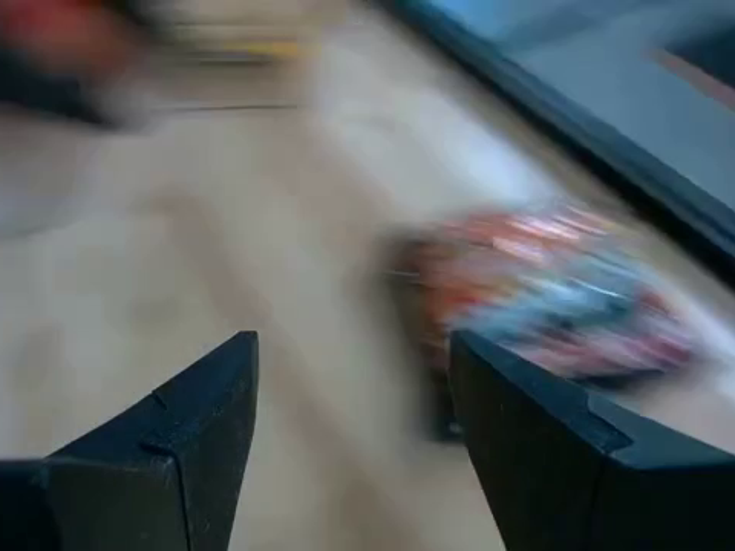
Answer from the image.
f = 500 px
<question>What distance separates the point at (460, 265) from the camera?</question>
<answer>0.250 metres.</answer>
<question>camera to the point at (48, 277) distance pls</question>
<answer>0.270 metres.</answer>
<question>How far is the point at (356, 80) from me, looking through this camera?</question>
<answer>0.388 metres.</answer>
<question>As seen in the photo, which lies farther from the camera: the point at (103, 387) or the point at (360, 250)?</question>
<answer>The point at (360, 250).</answer>
